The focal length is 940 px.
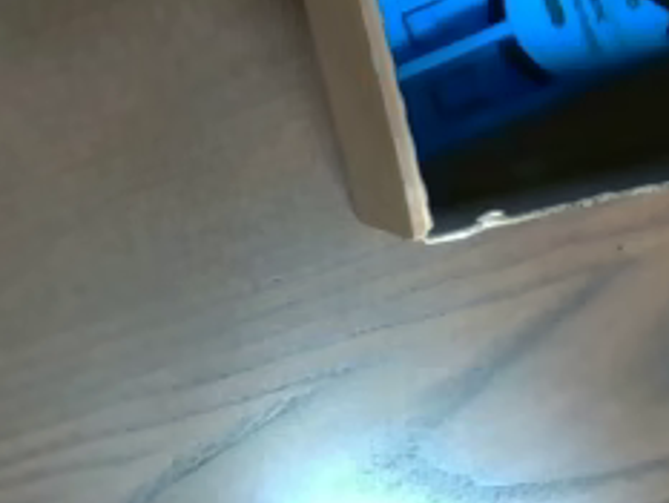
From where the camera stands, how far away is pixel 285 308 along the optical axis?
31.3cm

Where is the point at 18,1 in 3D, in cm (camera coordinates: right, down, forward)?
(-10.0, -7.9, 29.6)

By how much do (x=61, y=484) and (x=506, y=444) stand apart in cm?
15.3

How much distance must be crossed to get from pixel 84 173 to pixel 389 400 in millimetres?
127

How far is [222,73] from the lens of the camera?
0.305 metres

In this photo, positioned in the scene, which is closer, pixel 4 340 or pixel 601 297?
pixel 4 340

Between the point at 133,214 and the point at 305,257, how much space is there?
0.058 m

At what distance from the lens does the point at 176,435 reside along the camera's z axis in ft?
1.023

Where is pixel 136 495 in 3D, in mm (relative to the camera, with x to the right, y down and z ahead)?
(-67, 83, 312)

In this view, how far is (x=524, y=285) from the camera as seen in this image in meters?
0.321

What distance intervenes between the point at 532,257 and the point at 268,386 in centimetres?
10.0

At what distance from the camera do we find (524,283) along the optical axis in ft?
1.053

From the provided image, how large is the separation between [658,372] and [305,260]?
13.1cm

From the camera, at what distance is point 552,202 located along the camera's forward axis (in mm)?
226

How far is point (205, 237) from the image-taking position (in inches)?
12.13

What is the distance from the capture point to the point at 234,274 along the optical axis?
0.310m

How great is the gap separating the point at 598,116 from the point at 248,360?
0.138 m

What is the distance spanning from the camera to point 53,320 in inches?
11.99

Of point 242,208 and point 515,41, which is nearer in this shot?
point 515,41

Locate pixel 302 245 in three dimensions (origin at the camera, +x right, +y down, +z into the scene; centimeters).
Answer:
(-1.1, -0.2, 31.2)

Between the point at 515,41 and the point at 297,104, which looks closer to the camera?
the point at 515,41
